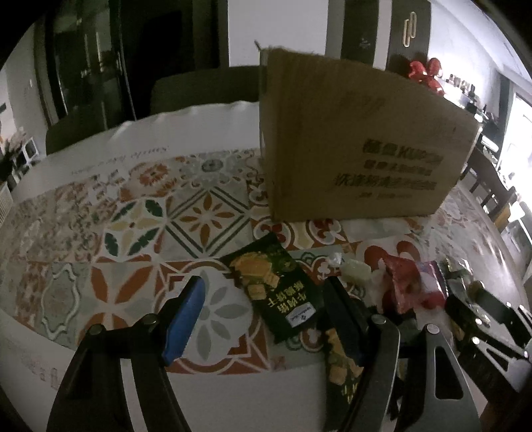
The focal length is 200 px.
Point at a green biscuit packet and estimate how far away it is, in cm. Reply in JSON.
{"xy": [279, 288], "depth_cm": 14.3}
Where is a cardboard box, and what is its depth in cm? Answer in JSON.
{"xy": [355, 140], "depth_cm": 12.9}
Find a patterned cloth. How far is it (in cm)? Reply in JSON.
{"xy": [96, 249], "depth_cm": 17.4}
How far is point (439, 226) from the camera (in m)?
0.202
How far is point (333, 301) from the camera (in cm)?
9.4
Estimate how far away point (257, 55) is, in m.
0.909
